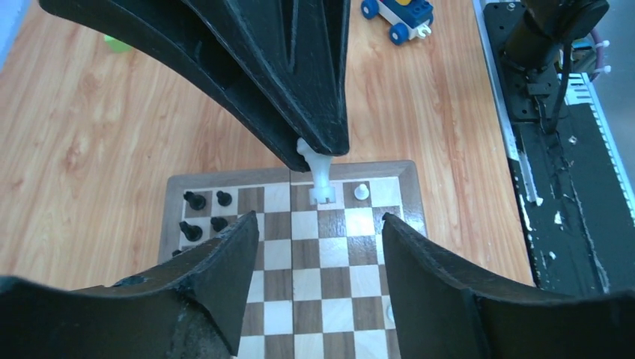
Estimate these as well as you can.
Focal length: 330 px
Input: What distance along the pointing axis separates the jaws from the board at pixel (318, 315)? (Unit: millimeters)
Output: 17 mm
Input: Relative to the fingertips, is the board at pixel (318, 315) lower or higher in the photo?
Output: lower
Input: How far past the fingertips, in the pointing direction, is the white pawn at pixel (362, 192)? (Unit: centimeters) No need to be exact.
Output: 14 cm
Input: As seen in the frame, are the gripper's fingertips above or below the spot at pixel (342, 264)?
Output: above
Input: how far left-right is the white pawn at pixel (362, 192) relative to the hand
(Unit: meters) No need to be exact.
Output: right by 0.04 m
